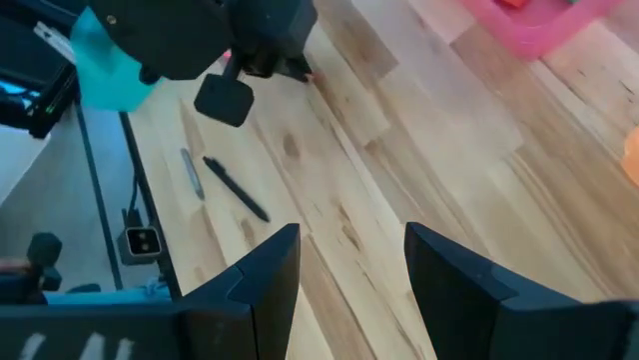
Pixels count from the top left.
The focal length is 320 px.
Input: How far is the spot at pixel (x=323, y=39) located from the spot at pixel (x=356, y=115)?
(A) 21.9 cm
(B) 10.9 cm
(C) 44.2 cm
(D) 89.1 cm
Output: B
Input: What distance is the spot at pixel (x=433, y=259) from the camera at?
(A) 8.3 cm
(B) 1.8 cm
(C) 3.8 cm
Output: A
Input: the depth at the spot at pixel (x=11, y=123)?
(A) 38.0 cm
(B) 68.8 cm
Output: B
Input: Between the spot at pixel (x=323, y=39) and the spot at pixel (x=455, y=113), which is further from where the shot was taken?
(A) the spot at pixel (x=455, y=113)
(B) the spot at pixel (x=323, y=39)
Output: B
